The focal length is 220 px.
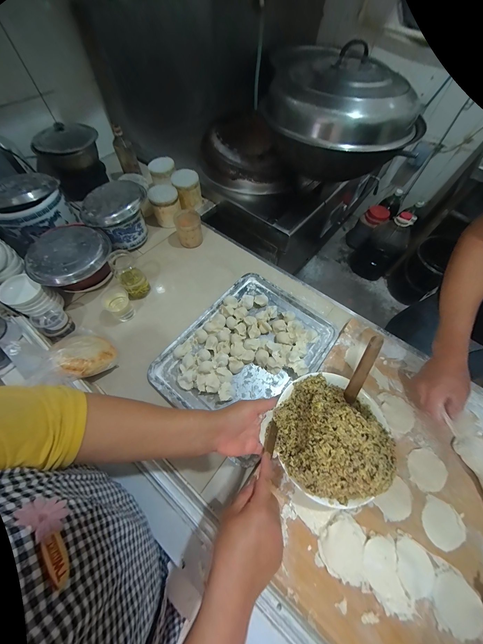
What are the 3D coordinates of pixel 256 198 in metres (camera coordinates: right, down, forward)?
(0.069, -0.540, 0.952)

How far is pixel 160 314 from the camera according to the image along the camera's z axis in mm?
645

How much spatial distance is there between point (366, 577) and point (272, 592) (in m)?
0.17

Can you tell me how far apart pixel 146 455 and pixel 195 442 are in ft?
0.21

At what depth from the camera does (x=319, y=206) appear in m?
0.83

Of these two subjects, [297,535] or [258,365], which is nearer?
[297,535]

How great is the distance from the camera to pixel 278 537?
0.911 feet

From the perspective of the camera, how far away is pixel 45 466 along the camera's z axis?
24.9 cm

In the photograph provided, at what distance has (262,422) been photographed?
1.297ft

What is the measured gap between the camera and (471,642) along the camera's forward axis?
0.34 metres

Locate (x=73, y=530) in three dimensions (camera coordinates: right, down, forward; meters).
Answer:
(-0.157, 0.195, 0.206)

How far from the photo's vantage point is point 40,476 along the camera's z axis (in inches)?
8.96

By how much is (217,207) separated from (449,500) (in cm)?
107.1

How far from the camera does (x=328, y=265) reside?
1741 mm

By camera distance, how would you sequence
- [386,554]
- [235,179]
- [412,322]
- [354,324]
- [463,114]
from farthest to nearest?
[463,114]
[235,179]
[412,322]
[354,324]
[386,554]

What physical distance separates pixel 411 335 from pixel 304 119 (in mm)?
749

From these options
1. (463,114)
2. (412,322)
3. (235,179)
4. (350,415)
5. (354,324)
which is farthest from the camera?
(463,114)

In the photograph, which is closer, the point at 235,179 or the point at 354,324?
the point at 354,324

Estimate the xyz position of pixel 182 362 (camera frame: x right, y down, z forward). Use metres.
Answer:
(-0.148, 0.101, 0.551)

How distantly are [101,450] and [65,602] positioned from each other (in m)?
0.12

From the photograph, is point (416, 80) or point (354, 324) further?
point (416, 80)

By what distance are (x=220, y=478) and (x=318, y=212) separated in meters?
0.92

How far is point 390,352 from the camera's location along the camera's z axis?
0.57 metres
